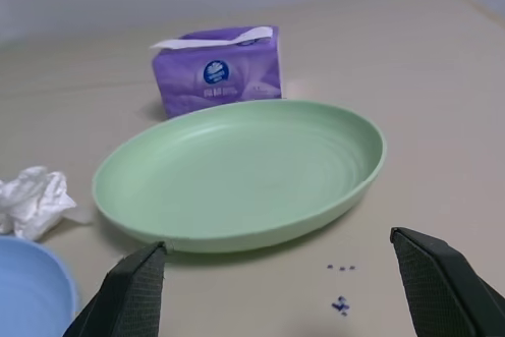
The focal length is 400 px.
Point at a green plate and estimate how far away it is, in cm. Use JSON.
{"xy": [239, 176], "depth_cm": 28.8}
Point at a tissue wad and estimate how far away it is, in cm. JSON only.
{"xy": [208, 76], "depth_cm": 38.5}
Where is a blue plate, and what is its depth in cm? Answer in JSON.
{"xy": [2, 295], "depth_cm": 22.1}
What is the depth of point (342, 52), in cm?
51.6
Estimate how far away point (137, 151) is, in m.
0.32
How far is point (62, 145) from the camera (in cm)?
39.0
